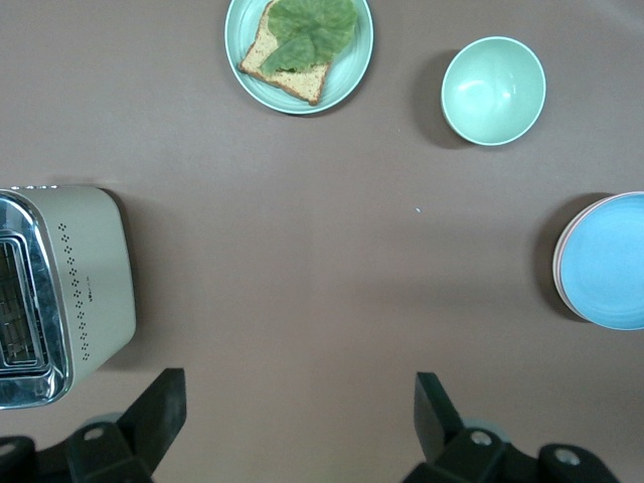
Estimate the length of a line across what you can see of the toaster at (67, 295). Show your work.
True size ≈ 25.2 cm
Edges: (67, 186), (67, 391)
Size in pixels = 391 - 186 = 205 px
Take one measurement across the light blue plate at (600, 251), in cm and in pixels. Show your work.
True size ≈ 18.4 cm
Edges: (599, 201), (599, 324)
Size in pixels = 324 - 201 = 123 px
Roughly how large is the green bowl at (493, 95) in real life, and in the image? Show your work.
True size ≈ 13.6 cm
Edges: (494, 36), (494, 145)
Size in pixels = 145 - 36 = 109 px
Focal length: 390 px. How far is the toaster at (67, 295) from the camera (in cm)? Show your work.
Distance from the camera = focal length * true size / size in pixels = 390 * 25.2 / 205 = 47.9 cm
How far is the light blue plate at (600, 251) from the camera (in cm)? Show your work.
Distance from the camera = focal length * true size / size in pixels = 390 * 18.4 / 123 = 58.3 cm
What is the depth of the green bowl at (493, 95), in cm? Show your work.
Distance from the camera = focal length * true size / size in pixels = 390 * 13.6 / 109 = 48.7 cm
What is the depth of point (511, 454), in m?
0.102
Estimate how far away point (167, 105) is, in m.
0.554
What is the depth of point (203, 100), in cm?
55.3
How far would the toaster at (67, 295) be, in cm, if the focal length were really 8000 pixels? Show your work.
Distance from the camera = focal length * true size / size in pixels = 8000 * 25.2 / 205 = 983.4 cm
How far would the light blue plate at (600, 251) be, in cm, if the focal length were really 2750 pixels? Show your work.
Distance from the camera = focal length * true size / size in pixels = 2750 * 18.4 / 123 = 411.4 cm
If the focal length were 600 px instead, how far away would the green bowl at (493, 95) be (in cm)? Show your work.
Distance from the camera = focal length * true size / size in pixels = 600 * 13.6 / 109 = 74.9 cm
